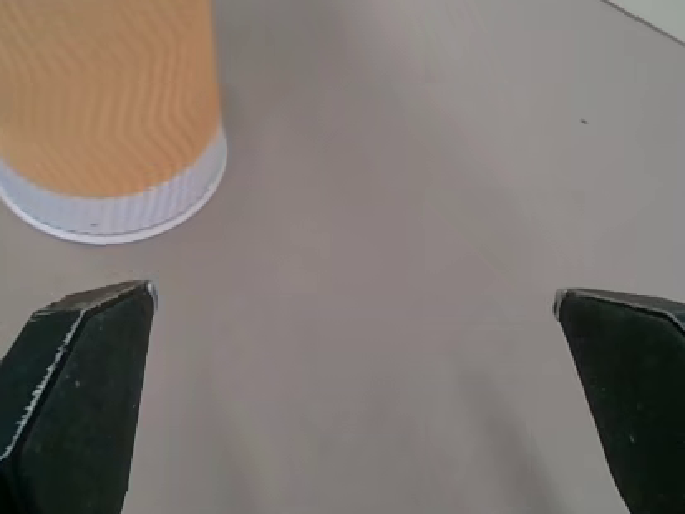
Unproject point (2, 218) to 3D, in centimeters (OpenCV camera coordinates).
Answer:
(-10.0, -1.1, 18.5)

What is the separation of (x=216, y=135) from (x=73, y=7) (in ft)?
0.221

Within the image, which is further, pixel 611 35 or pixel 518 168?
pixel 611 35

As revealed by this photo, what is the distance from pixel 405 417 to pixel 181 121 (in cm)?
10.2

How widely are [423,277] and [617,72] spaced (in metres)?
0.149

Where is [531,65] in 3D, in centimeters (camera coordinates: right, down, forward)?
(7.8, -7.9, 27.4)

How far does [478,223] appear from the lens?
0.222 metres

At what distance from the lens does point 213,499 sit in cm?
15.6

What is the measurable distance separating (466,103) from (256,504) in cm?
16.8

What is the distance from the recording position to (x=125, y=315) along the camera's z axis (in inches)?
3.44

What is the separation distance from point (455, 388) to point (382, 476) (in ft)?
0.113

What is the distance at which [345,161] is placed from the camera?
22.4 cm

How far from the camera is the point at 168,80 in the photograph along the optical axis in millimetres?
165

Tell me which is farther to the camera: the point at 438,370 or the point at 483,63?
the point at 483,63

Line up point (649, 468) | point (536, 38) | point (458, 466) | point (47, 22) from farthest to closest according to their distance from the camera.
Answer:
1. point (536, 38)
2. point (458, 466)
3. point (47, 22)
4. point (649, 468)

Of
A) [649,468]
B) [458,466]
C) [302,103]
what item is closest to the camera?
[649,468]

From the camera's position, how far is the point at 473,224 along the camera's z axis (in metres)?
0.221

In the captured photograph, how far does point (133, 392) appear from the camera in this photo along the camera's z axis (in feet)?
0.293

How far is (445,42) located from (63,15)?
0.555 ft

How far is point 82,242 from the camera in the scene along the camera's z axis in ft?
0.614

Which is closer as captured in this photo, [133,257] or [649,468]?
[649,468]

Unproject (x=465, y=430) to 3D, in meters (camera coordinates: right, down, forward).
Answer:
(0.034, 0.048, 0.180)

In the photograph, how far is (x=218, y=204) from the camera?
20.4 cm
